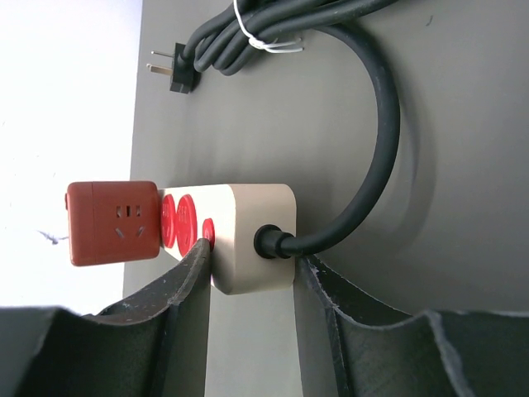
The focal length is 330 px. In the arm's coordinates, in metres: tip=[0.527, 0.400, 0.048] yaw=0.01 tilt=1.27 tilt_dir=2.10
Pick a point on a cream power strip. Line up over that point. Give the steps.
Cream power strip: at (248, 219)
Spot straight below the gripper: (299, 244)
Gap right in the picture ≈ 0.024 m, after correcting for the viewing angle (in raw pixels, the point is left of the landing spot)
Gap up in the picture ≈ 0.010 m
Picture right, in the arm's axes = (cos(yaw), sin(yaw)) = (cos(0.01), sin(0.01)) = (1.000, 0.010)
Picture up, in the arm's axes = (-sin(yaw), cos(yaw)) = (-0.010, 1.000)
Move = gap right × picture right + gap up × picture up = 0.024 × (1.000, 0.010) + 0.010 × (-0.010, 1.000) = (0.024, 0.010) m
Goal = tip + move = (0.527, 0.400) + (0.024, 0.010) = (0.551, 0.410) m
Length of the move = √(0.024² + 0.010²) = 0.026 m
Already lined up (within 0.02 m)? 0.026 ≥ 0.02, so no
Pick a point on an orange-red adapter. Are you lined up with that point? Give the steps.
Orange-red adapter: at (111, 222)
Spot straight below the gripper: (299, 244)
Gap right in the picture ≈ -0.105 m
Gap up in the picture ≈ 0.012 m
Picture right, in the arm's axes = (cos(yaw), sin(yaw)) = (cos(0.01), sin(0.01)) = (1.000, 0.010)
Picture up, in the arm's axes = (-sin(yaw), cos(yaw)) = (-0.010, 1.000)
Move = gap right × picture right + gap up × picture up = -0.105 × (1.000, 0.010) + 0.012 × (-0.010, 1.000) = (-0.105, 0.011) m
Goal = tip + move = (0.527, 0.400) + (-0.105, 0.011) = (0.422, 0.411) m
Length of the move = √((-0.105)² + 0.011²) = 0.106 m
Lined up (within 0.02 m)? 0.106 ≥ 0.02, so no
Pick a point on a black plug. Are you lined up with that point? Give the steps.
Black plug: at (175, 70)
Spot straight below the gripper: (299, 244)
Gap right in the picture ≈ -0.132 m
Gap up in the picture ≈ 0.142 m
Picture right, in the arm's axes = (cos(yaw), sin(yaw)) = (cos(0.01), sin(0.01)) = (1.000, 0.010)
Picture up, in the arm's axes = (-sin(yaw), cos(yaw)) = (-0.010, 1.000)
Move = gap right × picture right + gap up × picture up = -0.132 × (1.000, 0.010) + 0.142 × (-0.010, 1.000) = (-0.133, 0.141) m
Goal = tip + move = (0.527, 0.400) + (-0.133, 0.141) = (0.394, 0.541) m
Length of the move = √((-0.133)² + 0.141²) = 0.194 m
Lined up (within 0.02 m)? 0.194 ≥ 0.02, so no
